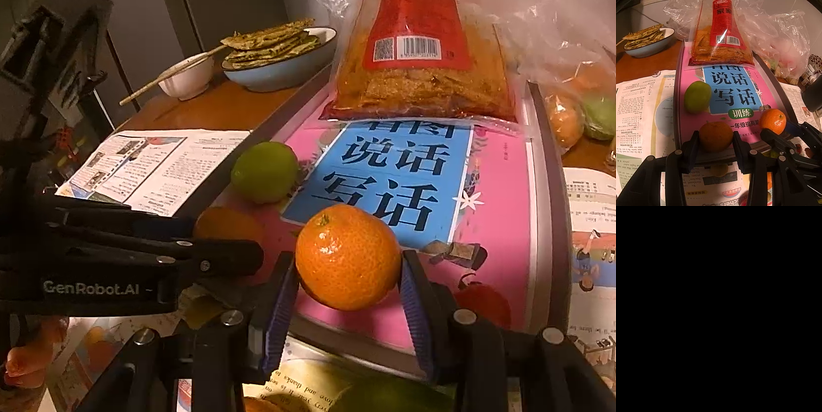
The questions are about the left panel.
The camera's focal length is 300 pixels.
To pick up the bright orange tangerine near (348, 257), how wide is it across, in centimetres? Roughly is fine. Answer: About 4 centimetres across.
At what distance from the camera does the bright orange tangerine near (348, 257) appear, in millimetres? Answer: That's 98 millimetres.
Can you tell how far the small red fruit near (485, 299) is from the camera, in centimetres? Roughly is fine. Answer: 11 centimetres or so.
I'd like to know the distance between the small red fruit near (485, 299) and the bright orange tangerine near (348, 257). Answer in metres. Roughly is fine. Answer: Straight line: 0.06 metres.
